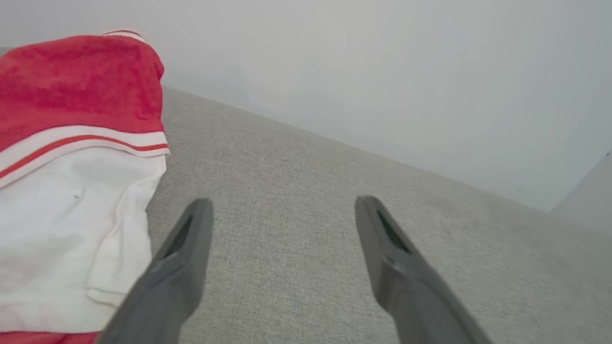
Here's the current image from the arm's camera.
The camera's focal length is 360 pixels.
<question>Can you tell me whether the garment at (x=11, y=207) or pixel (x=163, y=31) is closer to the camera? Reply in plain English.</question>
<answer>The garment at (x=11, y=207) sits closer.</answer>
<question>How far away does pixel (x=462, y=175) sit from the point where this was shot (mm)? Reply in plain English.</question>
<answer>Pixel (x=462, y=175) sits about 700 millimetres away.</answer>
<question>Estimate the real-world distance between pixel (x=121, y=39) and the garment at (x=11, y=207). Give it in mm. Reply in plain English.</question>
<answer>Close to 122 millimetres.</answer>
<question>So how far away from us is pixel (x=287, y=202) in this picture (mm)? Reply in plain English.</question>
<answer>The depth is 322 millimetres.</answer>
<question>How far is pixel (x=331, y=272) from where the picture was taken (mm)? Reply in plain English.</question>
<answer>Depth: 275 millimetres.</answer>
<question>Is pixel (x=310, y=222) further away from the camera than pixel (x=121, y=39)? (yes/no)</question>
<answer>Yes</answer>
